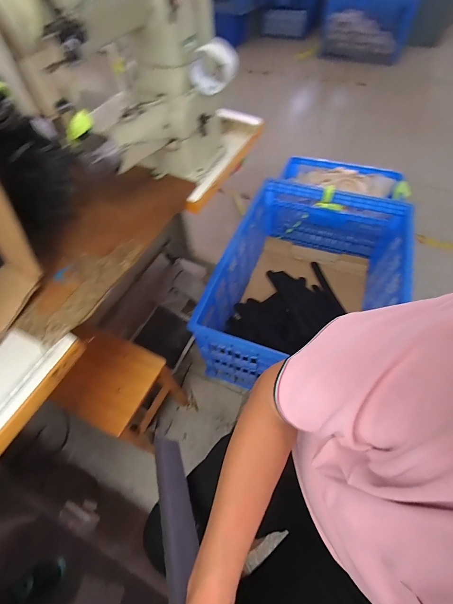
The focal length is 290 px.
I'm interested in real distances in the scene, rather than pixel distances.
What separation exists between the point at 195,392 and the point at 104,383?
1.557 feet

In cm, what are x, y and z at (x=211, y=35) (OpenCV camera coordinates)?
(-3.5, -59.7, 64.3)

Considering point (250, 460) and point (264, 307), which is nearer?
point (250, 460)

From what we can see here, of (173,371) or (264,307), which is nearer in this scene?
(173,371)

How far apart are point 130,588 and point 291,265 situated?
130.2 cm

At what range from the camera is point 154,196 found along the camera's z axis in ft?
2.140

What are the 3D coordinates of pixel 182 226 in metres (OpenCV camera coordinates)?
(-0.199, -0.337, 1.288)

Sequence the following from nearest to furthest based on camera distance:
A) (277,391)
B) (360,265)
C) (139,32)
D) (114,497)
(277,391) < (139,32) < (114,497) < (360,265)

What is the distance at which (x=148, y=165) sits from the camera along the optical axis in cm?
74.3

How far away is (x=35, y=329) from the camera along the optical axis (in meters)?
0.511

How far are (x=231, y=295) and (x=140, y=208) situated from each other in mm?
674

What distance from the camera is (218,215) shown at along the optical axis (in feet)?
5.554

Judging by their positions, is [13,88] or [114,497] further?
[114,497]

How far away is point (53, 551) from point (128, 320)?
29.98 inches

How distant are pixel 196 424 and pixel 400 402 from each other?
1.049 m

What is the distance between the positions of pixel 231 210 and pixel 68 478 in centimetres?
148.2

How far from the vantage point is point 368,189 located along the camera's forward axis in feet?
4.635

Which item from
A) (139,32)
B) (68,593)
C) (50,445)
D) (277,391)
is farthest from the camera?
(50,445)

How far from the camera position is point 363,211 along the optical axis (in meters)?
1.249

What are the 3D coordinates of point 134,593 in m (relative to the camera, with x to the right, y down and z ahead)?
(-0.224, 0.708, 0.697)

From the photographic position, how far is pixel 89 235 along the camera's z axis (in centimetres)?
60.5

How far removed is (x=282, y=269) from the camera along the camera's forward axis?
1468 mm

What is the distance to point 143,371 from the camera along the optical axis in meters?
0.802
